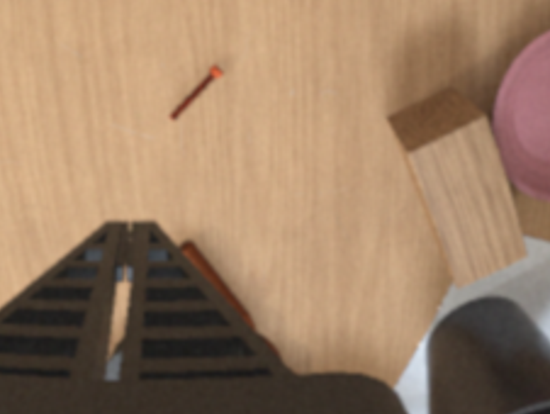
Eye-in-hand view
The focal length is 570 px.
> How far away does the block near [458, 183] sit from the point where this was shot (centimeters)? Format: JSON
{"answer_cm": 21.4}
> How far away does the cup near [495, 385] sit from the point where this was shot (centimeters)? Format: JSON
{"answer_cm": 22.3}
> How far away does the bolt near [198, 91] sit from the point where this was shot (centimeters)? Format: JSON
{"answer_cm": 24.3}
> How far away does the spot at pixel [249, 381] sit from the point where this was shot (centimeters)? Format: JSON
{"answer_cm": 6.7}
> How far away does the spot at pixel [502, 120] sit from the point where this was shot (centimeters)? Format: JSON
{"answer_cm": 24.1}
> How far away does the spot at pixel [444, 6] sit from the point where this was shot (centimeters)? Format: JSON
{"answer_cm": 23.1}
